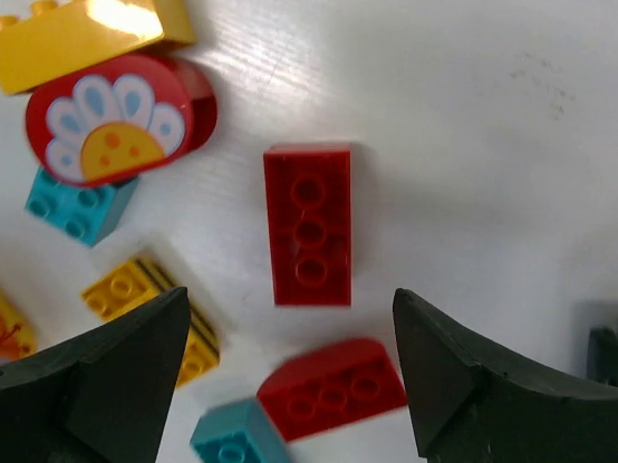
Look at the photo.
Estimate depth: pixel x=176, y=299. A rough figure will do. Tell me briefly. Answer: The camera is separated from pixel x=176, y=299 by 14 cm.
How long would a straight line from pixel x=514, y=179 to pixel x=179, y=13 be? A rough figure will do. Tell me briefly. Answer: The segment joining pixel x=514, y=179 and pixel x=179, y=13 has a length of 14 cm.
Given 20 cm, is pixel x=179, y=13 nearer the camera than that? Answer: Yes
